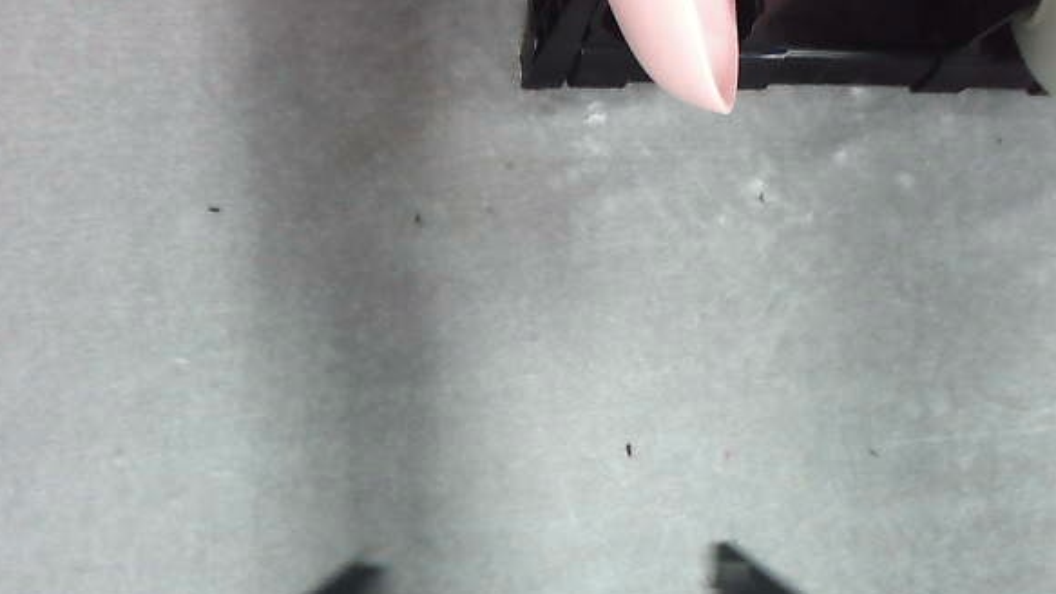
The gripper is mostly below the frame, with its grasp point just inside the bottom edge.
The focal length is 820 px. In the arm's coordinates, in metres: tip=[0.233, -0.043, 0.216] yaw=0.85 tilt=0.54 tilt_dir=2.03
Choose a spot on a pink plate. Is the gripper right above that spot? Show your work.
Pink plate: pixel (667, 9)
Where the gripper would land: (442, 521)
Error right in the image ≈ 0.045 m
Error up in the image ≈ 0.134 m
Image right, in the arm's axes = (cos(yaw), sin(yaw)) = (cos(0.85), sin(0.85)) = (0.660, 0.751)
Image up, in the arm's axes = (-sin(yaw), cos(yaw)) = (-0.751, 0.660)
Move = error right · image right + error up · image up = 0.045 · (0.660, 0.751) + 0.134 · (-0.751, 0.660) = (-0.071, 0.122) m
Target = tip + move = (0.233, -0.043) + (-0.071, 0.122) = (0.162, 0.079) m
Length of the move = √((-0.071)² + 0.122²) = 0.141 m
Lined up (within 0.02 m)? 0.141 ≥ 0.02, so no
